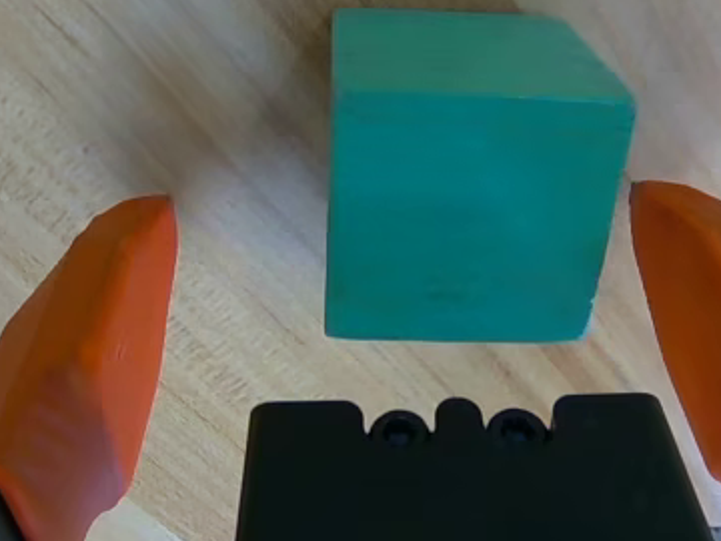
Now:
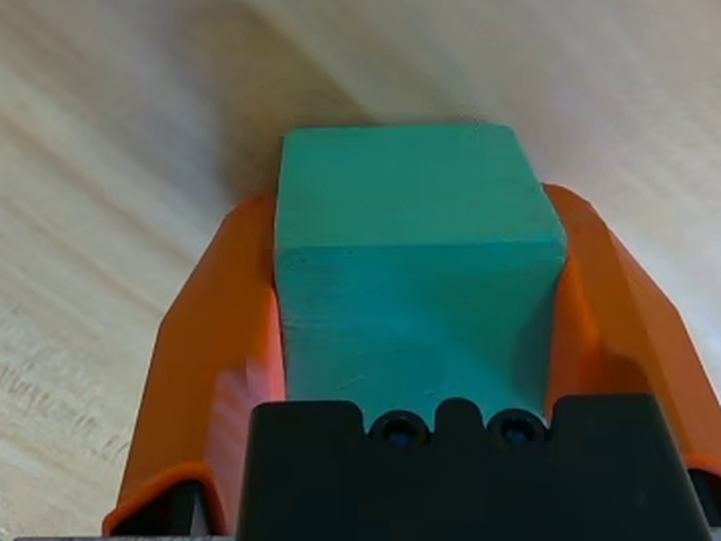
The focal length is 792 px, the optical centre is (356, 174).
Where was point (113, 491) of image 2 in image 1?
hidden
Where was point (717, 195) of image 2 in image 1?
out of view
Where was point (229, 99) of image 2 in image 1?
out of view
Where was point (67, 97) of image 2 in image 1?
out of view
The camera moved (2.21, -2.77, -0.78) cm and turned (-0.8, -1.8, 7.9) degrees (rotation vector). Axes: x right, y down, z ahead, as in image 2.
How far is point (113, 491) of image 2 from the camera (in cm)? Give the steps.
Same point in image 1: hidden, so can't triangulate
Depth by eye ≈ 18.2 cm
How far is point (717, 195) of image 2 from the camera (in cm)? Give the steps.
Same point in image 1: out of view, so can't triangulate
Depth by eye ≈ 15.5 cm
